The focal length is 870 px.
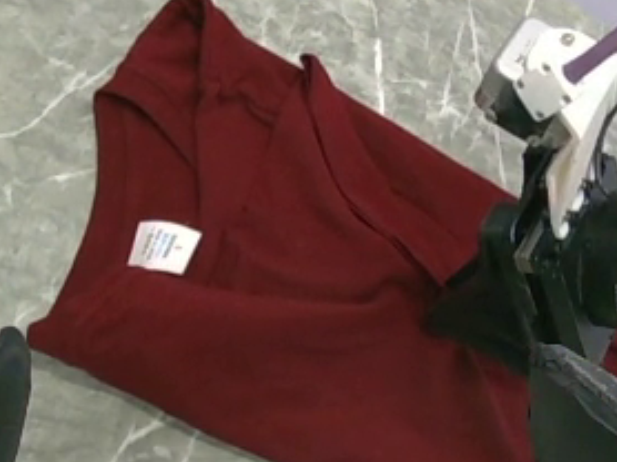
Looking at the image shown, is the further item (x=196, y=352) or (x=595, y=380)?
(x=196, y=352)

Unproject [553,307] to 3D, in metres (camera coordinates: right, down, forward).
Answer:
(0.106, 0.033, 0.374)

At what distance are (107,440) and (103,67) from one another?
0.20m

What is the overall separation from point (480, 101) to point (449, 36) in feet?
1.07

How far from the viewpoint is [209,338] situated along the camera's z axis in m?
0.42

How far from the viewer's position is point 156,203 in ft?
1.47

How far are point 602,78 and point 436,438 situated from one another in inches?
9.11

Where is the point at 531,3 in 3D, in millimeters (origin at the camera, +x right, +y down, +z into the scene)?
(189, -193, 740)

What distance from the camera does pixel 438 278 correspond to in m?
0.53

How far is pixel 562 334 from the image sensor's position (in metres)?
0.39

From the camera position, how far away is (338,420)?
452mm

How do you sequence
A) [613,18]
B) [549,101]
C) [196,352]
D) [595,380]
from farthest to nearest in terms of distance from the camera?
1. [613,18]
2. [196,352]
3. [549,101]
4. [595,380]

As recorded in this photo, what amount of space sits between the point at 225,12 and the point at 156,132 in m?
0.11

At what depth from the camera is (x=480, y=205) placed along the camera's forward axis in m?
0.58

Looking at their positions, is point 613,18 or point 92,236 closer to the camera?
point 92,236

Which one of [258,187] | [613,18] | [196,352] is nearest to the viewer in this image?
[196,352]

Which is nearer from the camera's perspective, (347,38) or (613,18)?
(347,38)

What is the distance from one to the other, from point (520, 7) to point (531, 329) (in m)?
0.41

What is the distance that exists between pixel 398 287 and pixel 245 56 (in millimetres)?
161

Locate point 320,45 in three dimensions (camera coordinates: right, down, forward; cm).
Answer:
(0.8, -12.1, 57.3)

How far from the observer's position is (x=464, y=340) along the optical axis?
0.45m

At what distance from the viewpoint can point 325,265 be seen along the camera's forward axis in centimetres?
48.3

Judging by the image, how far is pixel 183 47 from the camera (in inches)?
19.44
